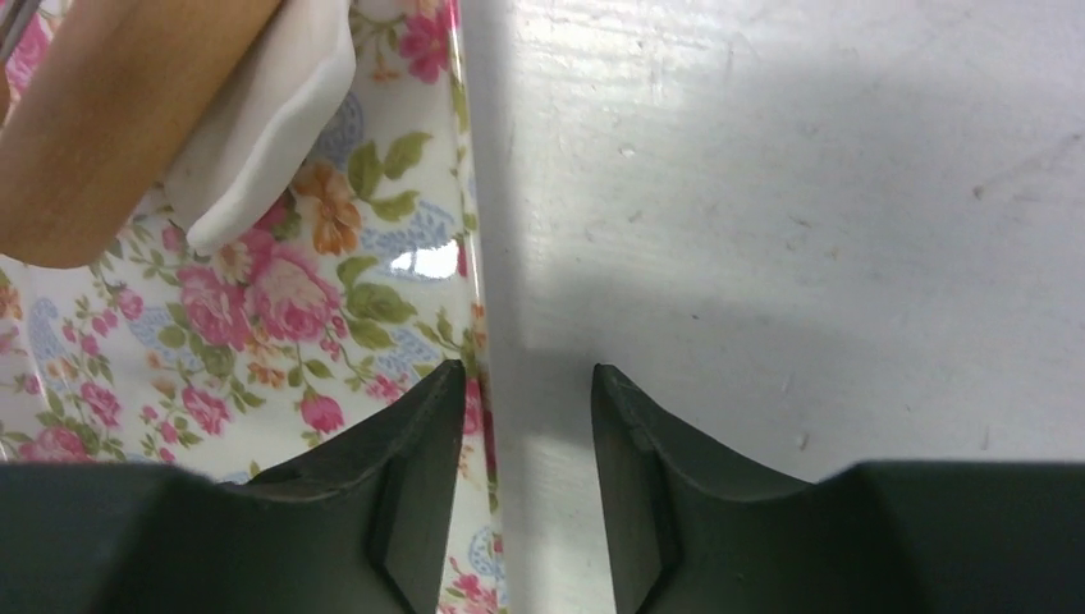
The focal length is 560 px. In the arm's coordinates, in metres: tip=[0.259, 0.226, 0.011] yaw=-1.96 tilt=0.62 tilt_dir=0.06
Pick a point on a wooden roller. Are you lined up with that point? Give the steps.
Wooden roller: at (141, 60)
Spot straight below the gripper: (534, 364)
Offset right in the picture ≈ -0.079 m
Offset up in the picture ≈ 0.077 m
Picture right, in the arm's axes = (cos(yaw), sin(yaw)) = (cos(-1.96), sin(-1.96)) = (-0.379, -0.925)
Picture up, in the arm's axes = (-sin(yaw), cos(yaw)) = (0.925, -0.379)
Move = offset right × picture right + offset up × picture up = -0.079 × (-0.379, -0.925) + 0.077 × (0.925, -0.379) = (0.101, 0.044) m
Goal = tip + move = (0.259, 0.226) + (0.101, 0.044) = (0.360, 0.270) m
Distance to move = √(0.101² + 0.044²) = 0.110 m
Lined up (within 0.02 m)? 0.110 ≥ 0.02, so no
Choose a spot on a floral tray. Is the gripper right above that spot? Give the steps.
Floral tray: at (197, 361)
Spot straight below the gripper: (534, 364)
Offset right in the picture ≈ -0.117 m
Offset up in the picture ≈ -0.012 m
Picture right, in the arm's axes = (cos(yaw), sin(yaw)) = (cos(-1.96), sin(-1.96)) = (-0.379, -0.925)
Picture up, in the arm's axes = (-sin(yaw), cos(yaw)) = (0.925, -0.379)
Move = offset right × picture right + offset up × picture up = -0.117 × (-0.379, -0.925) + (-0.012) × (0.925, -0.379) = (0.033, 0.113) m
Goal = tip + move = (0.259, 0.226) + (0.033, 0.113) = (0.292, 0.339) m
Distance to move = √(0.033² + 0.113²) = 0.118 m
Lined up (within 0.02 m)? 0.118 ≥ 0.02, so no
